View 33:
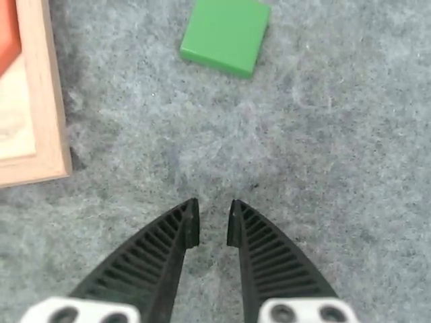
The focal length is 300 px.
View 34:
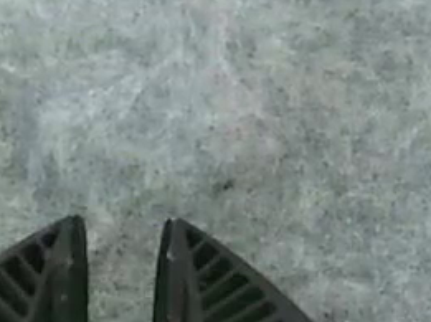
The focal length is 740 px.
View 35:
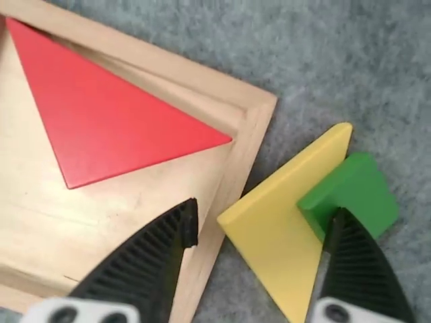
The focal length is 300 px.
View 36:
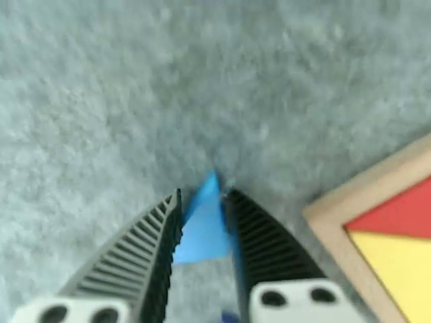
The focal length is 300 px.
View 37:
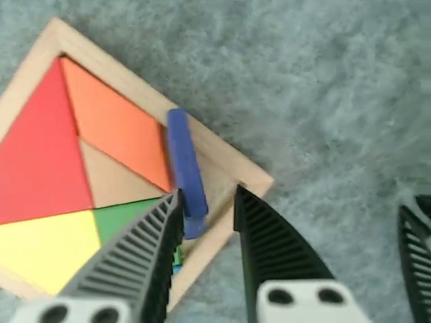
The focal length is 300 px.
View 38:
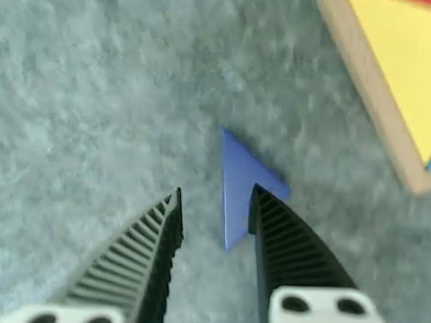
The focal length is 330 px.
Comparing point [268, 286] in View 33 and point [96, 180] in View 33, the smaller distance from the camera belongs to point [268, 286] in View 33.
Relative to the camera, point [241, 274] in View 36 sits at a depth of 3.4 inches.
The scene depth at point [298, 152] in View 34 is 6.1 inches.
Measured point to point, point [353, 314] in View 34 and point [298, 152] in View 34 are 1.4 inches apart.
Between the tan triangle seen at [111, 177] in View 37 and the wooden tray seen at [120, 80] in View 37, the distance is 1.7 inches.
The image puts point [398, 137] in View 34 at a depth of 6.3 inches.
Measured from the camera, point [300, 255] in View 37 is 3.6 inches away.
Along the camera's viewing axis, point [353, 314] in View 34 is 6.2 inches out.
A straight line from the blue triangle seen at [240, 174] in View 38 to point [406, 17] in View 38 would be 4.0 inches long.
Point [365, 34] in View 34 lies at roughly 6.3 inches from the camera.
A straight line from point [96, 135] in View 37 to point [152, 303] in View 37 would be 3.1 inches long.
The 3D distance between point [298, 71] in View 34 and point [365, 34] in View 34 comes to 0.7 inches.
